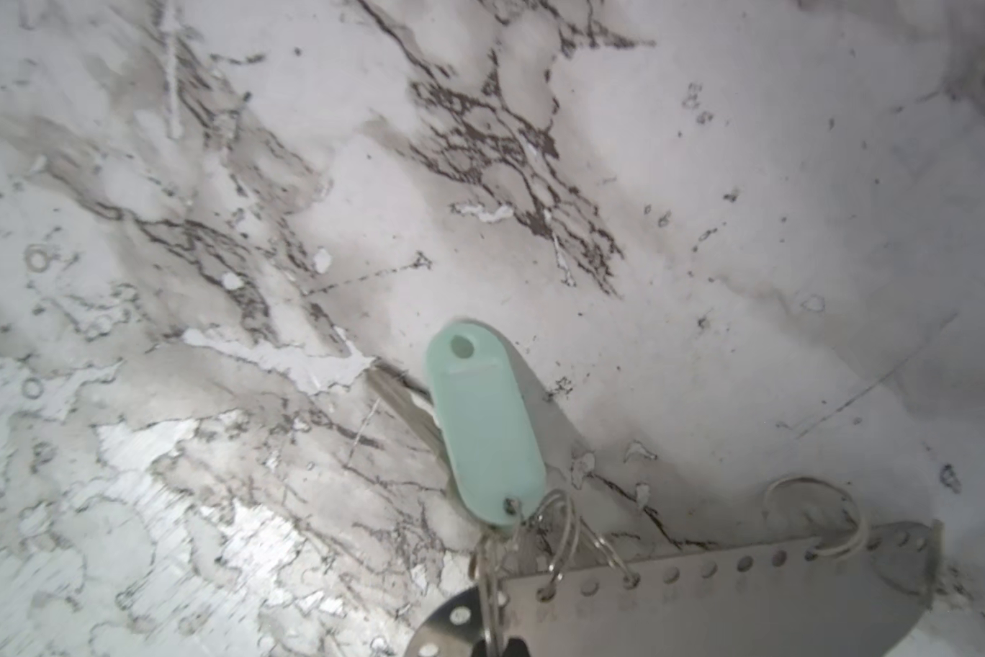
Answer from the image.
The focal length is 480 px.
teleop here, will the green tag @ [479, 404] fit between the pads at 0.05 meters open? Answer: Yep.
